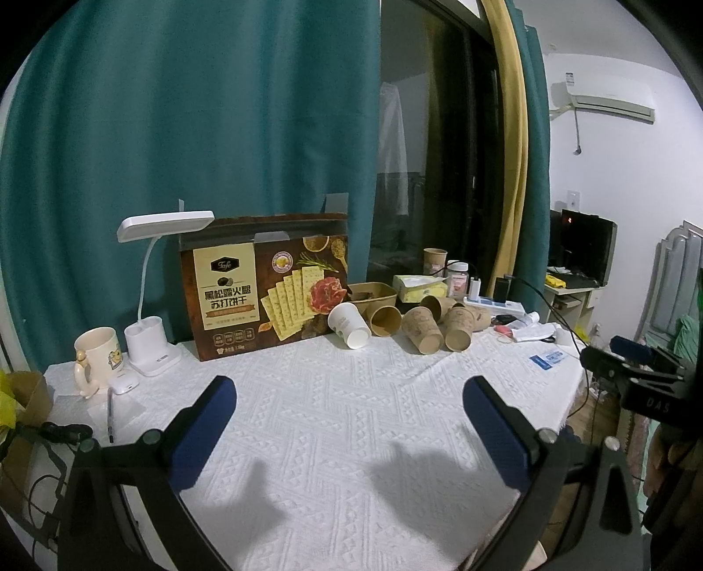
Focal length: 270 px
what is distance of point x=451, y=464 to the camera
27.9 cm.
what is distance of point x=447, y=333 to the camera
52.3 cm.
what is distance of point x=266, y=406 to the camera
37.7 cm.
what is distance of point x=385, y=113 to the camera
133.8 cm.
